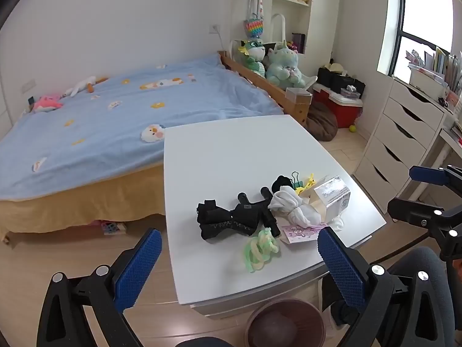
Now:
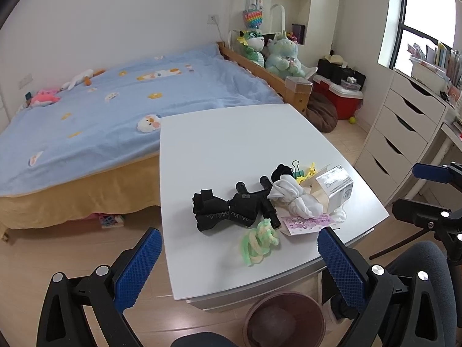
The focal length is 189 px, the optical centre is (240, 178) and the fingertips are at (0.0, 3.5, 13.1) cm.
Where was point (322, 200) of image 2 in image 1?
[319, 210]
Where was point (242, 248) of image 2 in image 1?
[244, 255]
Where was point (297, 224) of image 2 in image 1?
[296, 233]
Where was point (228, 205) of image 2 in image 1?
[231, 215]
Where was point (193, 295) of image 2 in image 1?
[196, 300]
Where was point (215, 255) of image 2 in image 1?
[218, 262]
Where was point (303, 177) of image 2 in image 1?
[302, 187]
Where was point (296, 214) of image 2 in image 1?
[295, 223]
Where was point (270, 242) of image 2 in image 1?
[270, 250]
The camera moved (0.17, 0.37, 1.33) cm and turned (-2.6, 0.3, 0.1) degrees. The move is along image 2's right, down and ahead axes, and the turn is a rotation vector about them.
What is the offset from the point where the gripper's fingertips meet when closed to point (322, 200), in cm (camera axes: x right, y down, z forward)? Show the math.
In image 1: (319, 210)
Lens distortion: small
With the camera's turn undone = (319, 210) rotated by (2.6, -0.3, -0.1) degrees = (317, 201)
Shift in x = 317 - 322 = -5 px, too small to triangulate
Estimated depth ≈ 22.6 cm
Right of the camera ≈ 10.6 cm
Down from the camera ≈ 2.9 cm
Offset = (right, down, depth) - fingertips = (10.6, 2.9, 22.6) - (0.0, 3.5, 13.1) = (10.6, -0.6, 9.5) cm
Between the fingers? no
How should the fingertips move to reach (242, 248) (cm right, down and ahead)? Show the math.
In image 1: (244, 255)
Lens distortion: small
With the camera's turn undone = (244, 255) rotated by (2.6, -0.3, -0.1) degrees = (243, 245)
Shift in y = 245 - 248 = -3 px, too small to triangulate
Estimated depth ≈ 21.0 cm
Right of the camera ≈ 0.3 cm
Down from the camera ≈ 8.1 cm
Offset = (right, down, depth) - fingertips = (0.3, 8.1, 21.0) - (0.0, 3.5, 13.1) = (0.3, 4.6, 7.9) cm
Between the fingers? no
